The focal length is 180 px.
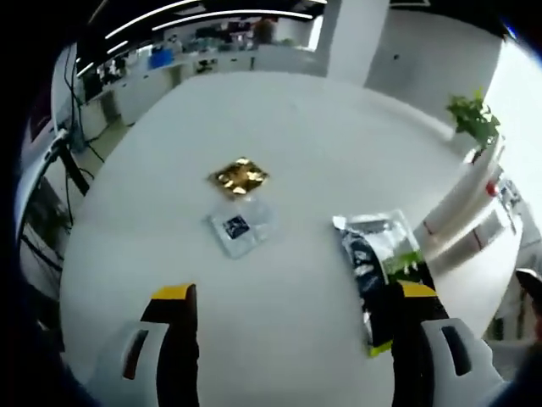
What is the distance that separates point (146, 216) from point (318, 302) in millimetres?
219

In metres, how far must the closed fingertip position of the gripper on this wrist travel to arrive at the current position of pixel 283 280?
0.036

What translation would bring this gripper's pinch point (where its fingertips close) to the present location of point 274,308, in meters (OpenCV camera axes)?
(-0.009, 0.036, 0.016)

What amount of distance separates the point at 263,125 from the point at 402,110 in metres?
0.814

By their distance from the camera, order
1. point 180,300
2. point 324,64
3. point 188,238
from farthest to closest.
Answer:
point 324,64
point 188,238
point 180,300

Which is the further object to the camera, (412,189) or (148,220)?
(412,189)

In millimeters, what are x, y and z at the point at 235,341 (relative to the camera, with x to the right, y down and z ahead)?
(-44, 111, 116)

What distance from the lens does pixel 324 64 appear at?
822 millimetres

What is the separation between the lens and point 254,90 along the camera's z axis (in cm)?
47.2

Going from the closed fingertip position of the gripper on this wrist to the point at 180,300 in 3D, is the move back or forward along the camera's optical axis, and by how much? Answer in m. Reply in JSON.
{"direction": "back", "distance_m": 0.049}

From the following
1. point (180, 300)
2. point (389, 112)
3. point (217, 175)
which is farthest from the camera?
point (389, 112)

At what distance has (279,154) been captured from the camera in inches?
10.53

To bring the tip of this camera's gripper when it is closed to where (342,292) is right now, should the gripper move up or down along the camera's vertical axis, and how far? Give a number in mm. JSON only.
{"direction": "down", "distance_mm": 31}

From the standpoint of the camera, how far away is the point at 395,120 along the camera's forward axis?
0.514m

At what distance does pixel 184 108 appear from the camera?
36.0 centimetres

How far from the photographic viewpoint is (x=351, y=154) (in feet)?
0.983

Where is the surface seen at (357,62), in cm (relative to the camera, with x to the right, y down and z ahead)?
(100.6, -212.8, 181.7)

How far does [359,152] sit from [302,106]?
214 millimetres

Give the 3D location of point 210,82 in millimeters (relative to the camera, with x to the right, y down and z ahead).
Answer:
(-309, -498, 531)

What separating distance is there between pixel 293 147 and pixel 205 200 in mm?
164

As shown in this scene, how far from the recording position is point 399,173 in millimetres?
294

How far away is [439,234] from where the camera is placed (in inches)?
6.70

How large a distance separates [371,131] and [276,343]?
18.08 inches

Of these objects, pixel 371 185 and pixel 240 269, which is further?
pixel 371 185

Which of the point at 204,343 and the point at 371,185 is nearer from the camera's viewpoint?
the point at 204,343

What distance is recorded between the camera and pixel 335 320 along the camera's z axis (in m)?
0.137

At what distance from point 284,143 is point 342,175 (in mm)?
109
